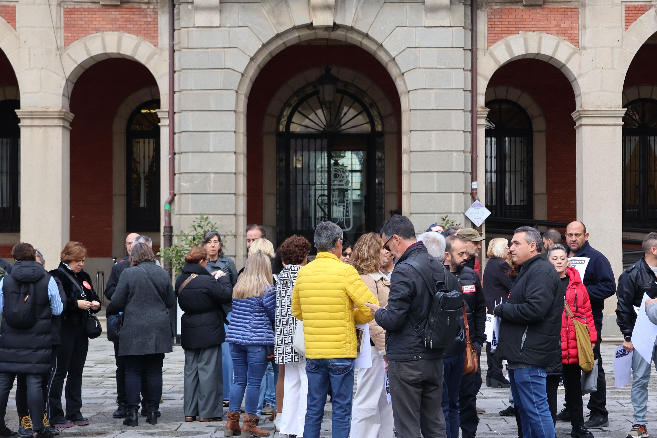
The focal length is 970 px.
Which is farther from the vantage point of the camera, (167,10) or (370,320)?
(167,10)

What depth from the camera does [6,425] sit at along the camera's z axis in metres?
8.30

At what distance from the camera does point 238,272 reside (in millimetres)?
14553

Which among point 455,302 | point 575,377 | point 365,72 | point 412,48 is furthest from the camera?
point 365,72

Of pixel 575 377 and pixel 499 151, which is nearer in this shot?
pixel 575 377

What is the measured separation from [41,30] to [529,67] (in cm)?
937

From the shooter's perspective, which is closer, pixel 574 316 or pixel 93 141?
pixel 574 316

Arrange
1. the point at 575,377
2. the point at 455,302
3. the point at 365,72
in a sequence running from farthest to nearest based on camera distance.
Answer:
1. the point at 365,72
2. the point at 575,377
3. the point at 455,302

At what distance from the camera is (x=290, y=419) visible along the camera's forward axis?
7892mm

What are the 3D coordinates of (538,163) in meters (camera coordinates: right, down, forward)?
(4.28, -1.14, 19.61)

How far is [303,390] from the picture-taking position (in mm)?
7867

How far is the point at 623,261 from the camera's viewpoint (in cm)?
1874

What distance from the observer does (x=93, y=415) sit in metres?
9.37

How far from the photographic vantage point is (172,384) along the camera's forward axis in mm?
11439

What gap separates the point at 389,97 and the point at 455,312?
1376cm

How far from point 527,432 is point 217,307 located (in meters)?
3.24

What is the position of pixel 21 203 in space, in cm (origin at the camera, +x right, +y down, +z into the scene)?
(-523, -26, 1689)

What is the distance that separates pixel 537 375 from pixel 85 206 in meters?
14.7

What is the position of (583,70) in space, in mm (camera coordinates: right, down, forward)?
(4291, -2500, 16171)

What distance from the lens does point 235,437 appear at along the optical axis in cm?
822

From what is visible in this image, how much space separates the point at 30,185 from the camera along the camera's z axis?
16.5 m

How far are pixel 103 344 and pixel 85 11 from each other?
5563mm

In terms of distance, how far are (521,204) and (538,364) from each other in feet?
45.0
